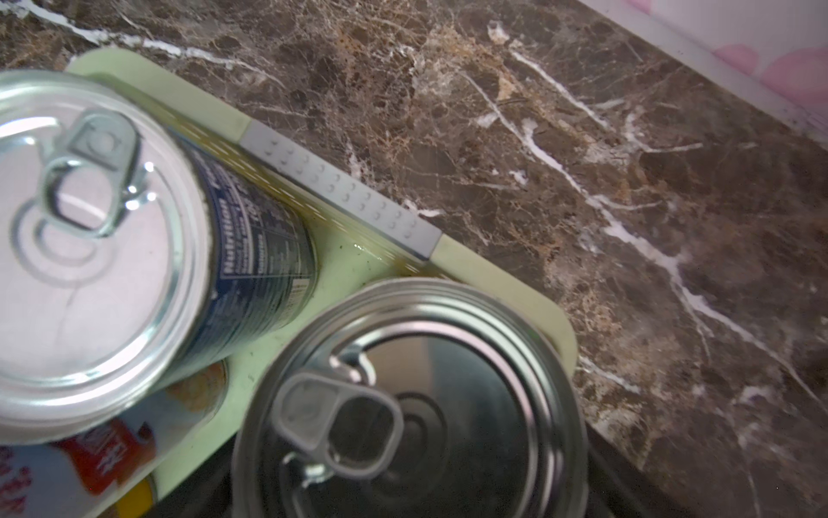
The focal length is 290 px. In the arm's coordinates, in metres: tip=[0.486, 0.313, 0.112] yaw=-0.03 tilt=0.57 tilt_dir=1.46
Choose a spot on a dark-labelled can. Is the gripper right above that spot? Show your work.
Dark-labelled can: at (156, 263)
Where the gripper would land: (403, 360)
Error right in the image ~ -0.065 m
Error up in the image ~ 0.046 m
Image right, in the arm's axes = (cos(yaw), sin(yaw)) = (cos(-0.03), sin(-0.03)) = (1.000, -0.030)
Image up, in the arm's axes = (-sin(yaw), cos(yaw)) = (0.030, 1.000)
Move = error right * image right + error up * image up = -0.065 * (1.000, -0.030) + 0.046 * (0.030, 1.000) = (-0.064, 0.048) m
Target = tip + move = (0.486, 0.313) + (-0.064, 0.048) = (0.422, 0.361) m
Distance to move = sqrt((-0.064)**2 + 0.048**2) = 0.080 m
Lined up (within 0.02 m)? 0.080 >= 0.02, so no
